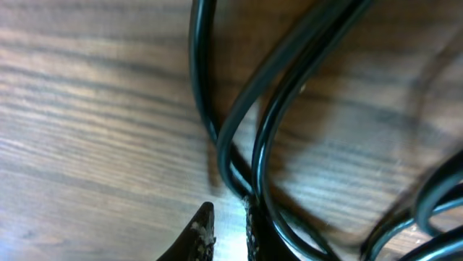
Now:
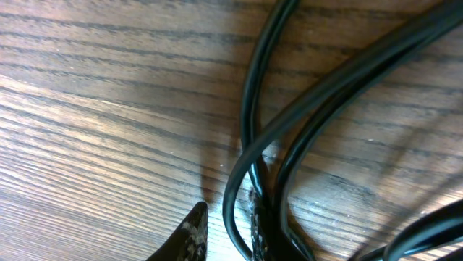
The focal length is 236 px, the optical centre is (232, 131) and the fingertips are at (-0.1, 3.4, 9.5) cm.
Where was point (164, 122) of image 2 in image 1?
[161, 57]
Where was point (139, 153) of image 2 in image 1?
[139, 104]
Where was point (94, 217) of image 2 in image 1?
[106, 185]
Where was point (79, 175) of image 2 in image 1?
[82, 138]
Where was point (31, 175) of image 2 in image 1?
[35, 143]
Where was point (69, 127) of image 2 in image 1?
[58, 81]
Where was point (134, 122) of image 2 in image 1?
[127, 64]
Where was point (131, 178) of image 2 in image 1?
[136, 137]
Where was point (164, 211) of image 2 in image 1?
[178, 173]
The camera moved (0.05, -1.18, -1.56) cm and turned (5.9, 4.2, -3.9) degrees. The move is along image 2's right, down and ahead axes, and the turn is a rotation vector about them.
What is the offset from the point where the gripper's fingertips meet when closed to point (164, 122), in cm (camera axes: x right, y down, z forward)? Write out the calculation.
Match in image 1: (161, 57)
Lens distortion: small
Without the rotation = (161, 57) rotated by (-5.9, -4.2, 3.9) degrees = (148, 76)
Disparity in y = 76 - 122 = -46 px
Pixels from centre = 76 - 131 = -55 px
Depth = (focal length * move down - pixels from centre * move ahead) / disparity = (236 * (-1.18) - (-55) * (-1.56)) / (-46) = (-278.48 - 85.8) / (-46) = -364.28 / (-46) = 7.9 cm
Right of the camera = (x - centre x) * depth / focal length = (164 - 232) * 7.9 / 236 = -2.3 cm
Down from the camera = (y - centre y) * depth / focal length = (122 - 131) * 7.9 / 236 = -0.3 cm
Offset = (right, down, depth) - fingertips = (-2.3, -0.3, 7.9) - (-0.1, 3.4, 9.5) = (-2.2, -3.7, -1.6) cm
Between the fingers? no
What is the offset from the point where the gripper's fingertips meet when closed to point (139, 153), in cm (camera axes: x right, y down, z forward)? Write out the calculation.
Match in image 1: (139, 104)
Lens distortion: small
Without the rotation = (139, 104) rotated by (-5.9, -4.2, 3.9) degrees = (121, 121)
Disparity in y = 121 - 153 = -32 px
Pixels from centre = 121 - 131 = -10 px
Depth = (focal length * move down - pixels from centre * move ahead) / disparity = (236 * (-1.18) - (-10) * (-1.56)) / (-32) = (-278.48 - 15.6) / (-32) = -294.08 / (-32) = 9.2 cm
Right of the camera = (x - centre x) * depth / focal length = (139 - 232) * 9.2 / 236 = -3.6 cm
Down from the camera = (y - centre y) * depth / focal length = (153 - 131) * 9.2 / 236 = 0.9 cm
Offset = (right, down, depth) - fingertips = (-3.6, 0.9, 9.2) - (-0.1, 3.4, 9.5) = (-3.5, -2.5, -0.3) cm
Between the fingers? no
